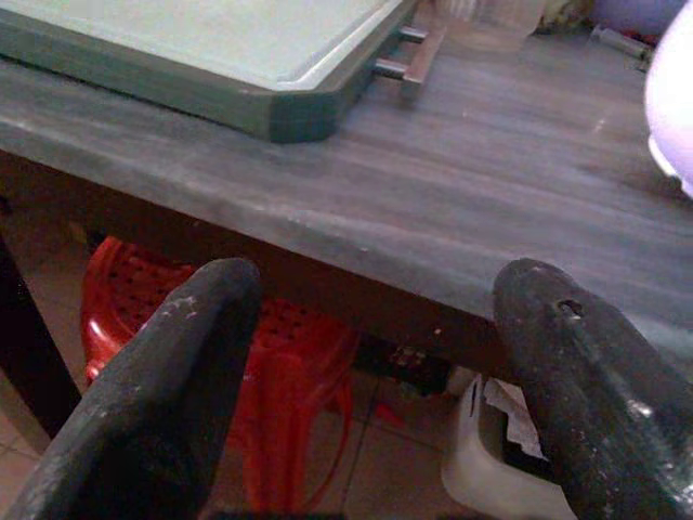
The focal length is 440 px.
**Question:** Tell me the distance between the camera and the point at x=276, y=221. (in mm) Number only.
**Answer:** 157

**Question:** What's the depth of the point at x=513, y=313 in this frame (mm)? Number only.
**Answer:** 92

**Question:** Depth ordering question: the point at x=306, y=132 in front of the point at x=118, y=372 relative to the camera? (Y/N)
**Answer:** N

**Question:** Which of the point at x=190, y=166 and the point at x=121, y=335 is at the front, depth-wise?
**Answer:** point at x=190, y=166

